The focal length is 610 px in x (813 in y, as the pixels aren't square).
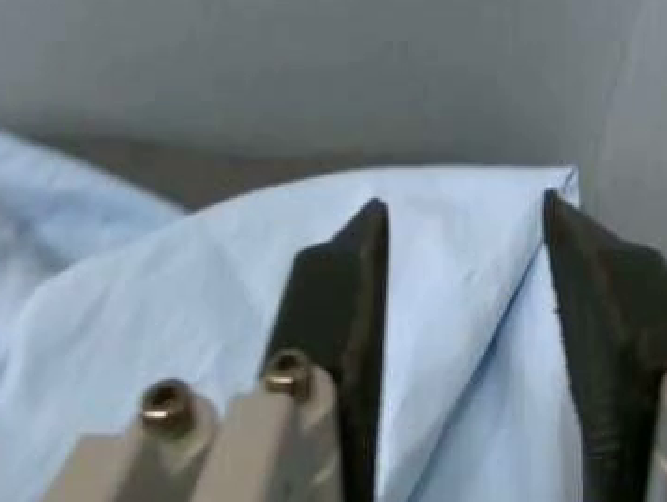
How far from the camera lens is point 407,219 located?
0.258m

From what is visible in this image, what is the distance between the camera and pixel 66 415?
0.228 meters

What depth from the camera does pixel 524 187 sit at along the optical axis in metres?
0.259

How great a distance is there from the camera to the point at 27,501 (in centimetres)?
21.8

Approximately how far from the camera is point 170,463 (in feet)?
0.289

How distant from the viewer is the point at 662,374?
0.282ft

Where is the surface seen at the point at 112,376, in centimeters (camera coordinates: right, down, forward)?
(-7.9, 3.4, 23.3)

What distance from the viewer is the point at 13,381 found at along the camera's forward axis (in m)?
0.229

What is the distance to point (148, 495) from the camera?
3.30 inches

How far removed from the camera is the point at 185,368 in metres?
0.237

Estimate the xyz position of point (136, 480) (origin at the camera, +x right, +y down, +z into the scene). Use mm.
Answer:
(-25, 22, 82)
